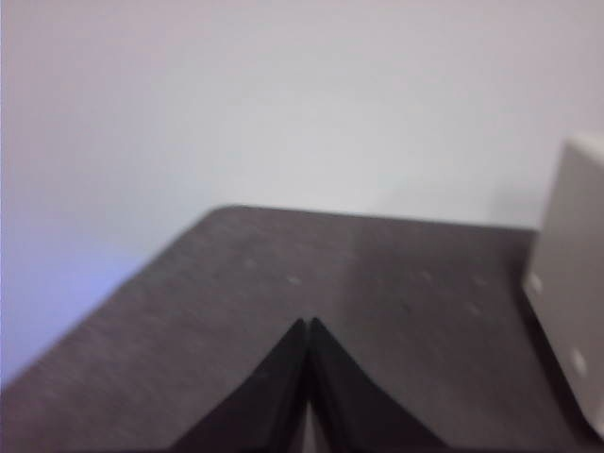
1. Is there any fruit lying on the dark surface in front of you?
No, there isn't.
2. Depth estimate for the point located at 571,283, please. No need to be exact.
Its depth is about 36 cm.
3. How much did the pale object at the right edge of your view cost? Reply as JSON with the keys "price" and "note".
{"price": null, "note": "The price can't be told from the photo."}
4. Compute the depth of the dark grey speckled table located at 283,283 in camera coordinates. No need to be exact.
55 cm or so.
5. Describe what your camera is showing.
A blurry view of a mostly bare dark surface against pale walls, with part of a whitish object at the right edge and a dark pointed shape at the bottom.
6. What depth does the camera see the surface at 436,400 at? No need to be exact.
About 37 cm.
